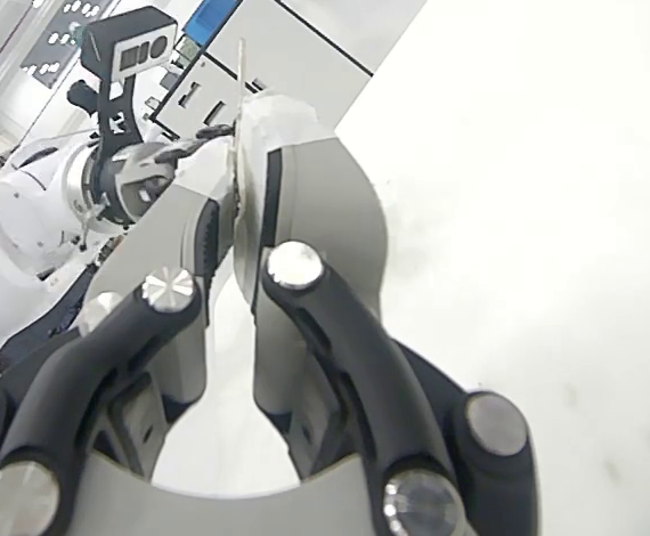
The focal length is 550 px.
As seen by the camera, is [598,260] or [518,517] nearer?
[518,517]

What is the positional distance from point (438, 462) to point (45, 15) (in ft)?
24.814

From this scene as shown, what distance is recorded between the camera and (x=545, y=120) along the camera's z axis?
348mm

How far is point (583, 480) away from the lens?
9.06 inches

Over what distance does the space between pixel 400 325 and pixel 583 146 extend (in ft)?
0.481

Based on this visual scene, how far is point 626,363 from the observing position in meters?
0.235

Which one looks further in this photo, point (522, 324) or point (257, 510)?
point (522, 324)

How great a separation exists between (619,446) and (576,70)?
0.735 ft

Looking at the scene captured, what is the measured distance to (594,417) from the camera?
9.30 inches

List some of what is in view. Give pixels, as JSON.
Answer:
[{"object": "key", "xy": [241, 154]}]

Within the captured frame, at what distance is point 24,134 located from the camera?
261.65 inches

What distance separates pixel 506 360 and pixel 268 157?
0.674ft

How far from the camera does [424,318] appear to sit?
355 millimetres

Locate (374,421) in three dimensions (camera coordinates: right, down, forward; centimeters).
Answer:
(0.6, 1.9, 8.1)

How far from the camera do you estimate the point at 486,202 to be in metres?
0.360

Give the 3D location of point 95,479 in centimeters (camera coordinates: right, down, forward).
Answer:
(-2.8, 2.7, 7.1)

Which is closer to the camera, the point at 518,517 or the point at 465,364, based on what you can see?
the point at 518,517

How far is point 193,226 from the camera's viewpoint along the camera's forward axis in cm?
10.7
